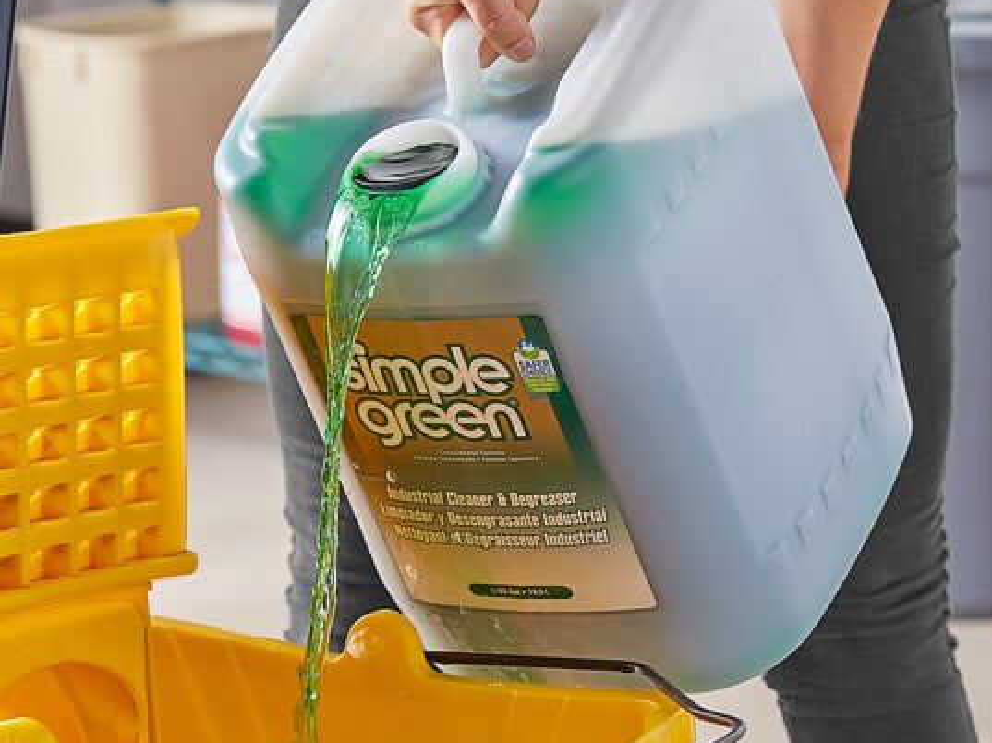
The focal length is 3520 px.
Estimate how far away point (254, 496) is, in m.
3.436
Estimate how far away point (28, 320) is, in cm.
160.2
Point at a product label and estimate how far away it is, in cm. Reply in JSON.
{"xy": [483, 468], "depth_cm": 160.4}
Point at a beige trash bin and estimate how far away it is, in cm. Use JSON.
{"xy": [137, 115], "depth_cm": 349.0}
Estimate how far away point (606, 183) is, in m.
1.556
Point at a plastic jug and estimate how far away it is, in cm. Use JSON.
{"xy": [582, 302], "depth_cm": 155.2}
